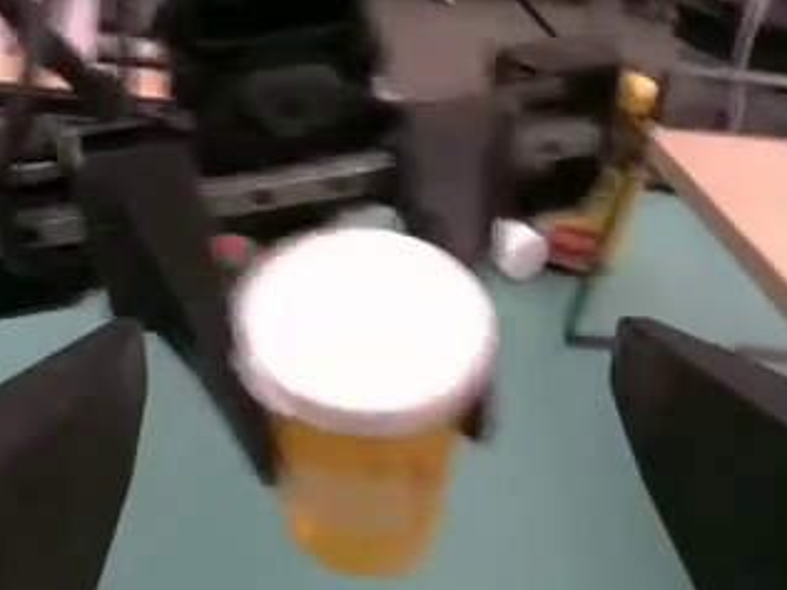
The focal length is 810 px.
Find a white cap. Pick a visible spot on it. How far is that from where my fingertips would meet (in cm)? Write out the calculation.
Where the fingertips would meet: at (376, 351), depth: about 10.9 cm
White cap: at (364, 314), depth: about 15.2 cm
Forward = object depth - fingertip depth = 15.2 - 10.9 = 4.3 cm
Right of the fingertips: about 0.2 cm
Down from the fingertips: about 0.1 cm
Straight-line distance = sqrt(forward^2 + right^2 + down^2) = sqrt(4.3^2 + 0.2^2 + 0.1^2) = 4.3 cm
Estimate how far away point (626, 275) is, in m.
0.570
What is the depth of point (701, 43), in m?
3.025
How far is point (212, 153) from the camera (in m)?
0.212
